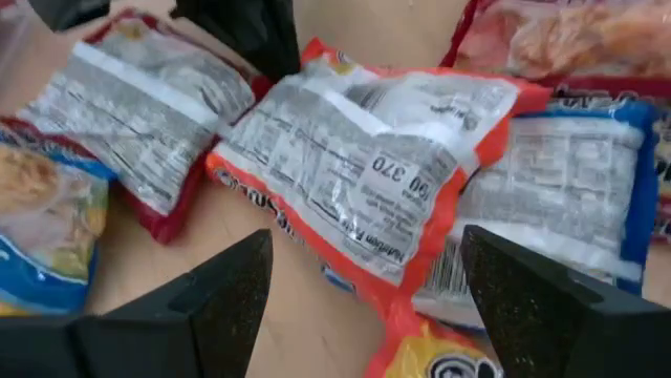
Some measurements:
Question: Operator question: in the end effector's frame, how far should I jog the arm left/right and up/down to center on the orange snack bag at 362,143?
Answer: Move the gripper 0.001m right and 0.022m up.

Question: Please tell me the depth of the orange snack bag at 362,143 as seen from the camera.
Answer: About 0.150m from the camera.

